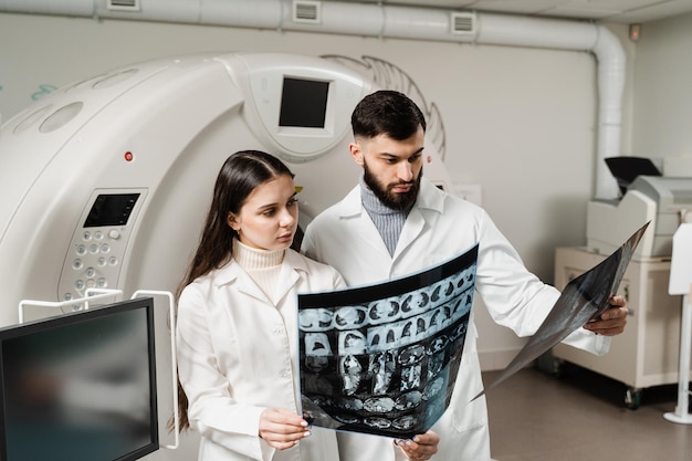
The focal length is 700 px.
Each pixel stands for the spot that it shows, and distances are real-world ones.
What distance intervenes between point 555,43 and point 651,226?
1.26 metres

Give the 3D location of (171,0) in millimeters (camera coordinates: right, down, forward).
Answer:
(-798, -1054, 3189)

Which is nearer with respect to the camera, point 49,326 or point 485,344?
point 49,326

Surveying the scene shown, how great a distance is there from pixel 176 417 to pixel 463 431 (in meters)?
0.68

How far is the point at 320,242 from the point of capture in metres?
1.57

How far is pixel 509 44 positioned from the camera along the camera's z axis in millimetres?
4012

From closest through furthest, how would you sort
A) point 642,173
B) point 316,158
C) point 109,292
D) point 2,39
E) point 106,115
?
point 109,292 < point 106,115 < point 316,158 < point 2,39 < point 642,173

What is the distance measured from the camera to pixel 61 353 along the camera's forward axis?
1055mm

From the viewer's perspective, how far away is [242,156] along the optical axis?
136 centimetres

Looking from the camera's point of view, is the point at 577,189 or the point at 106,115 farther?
the point at 577,189

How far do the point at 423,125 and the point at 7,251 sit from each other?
2.99 feet

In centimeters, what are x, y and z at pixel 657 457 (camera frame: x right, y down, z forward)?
(133, 97, 298)

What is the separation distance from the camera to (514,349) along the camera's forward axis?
167 inches

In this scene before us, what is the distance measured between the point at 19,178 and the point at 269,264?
0.65m

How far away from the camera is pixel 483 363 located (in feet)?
13.7

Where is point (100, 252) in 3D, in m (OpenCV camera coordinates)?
(-0.56, 0.05, 1.58)

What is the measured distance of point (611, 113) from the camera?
165 inches

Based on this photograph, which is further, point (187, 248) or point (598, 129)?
point (598, 129)

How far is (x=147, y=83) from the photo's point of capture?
5.61 feet

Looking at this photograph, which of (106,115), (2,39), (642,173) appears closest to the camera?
(106,115)

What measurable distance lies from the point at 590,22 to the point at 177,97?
3248 millimetres

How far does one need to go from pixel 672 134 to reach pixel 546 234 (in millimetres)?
938

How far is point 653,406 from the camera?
3.62m
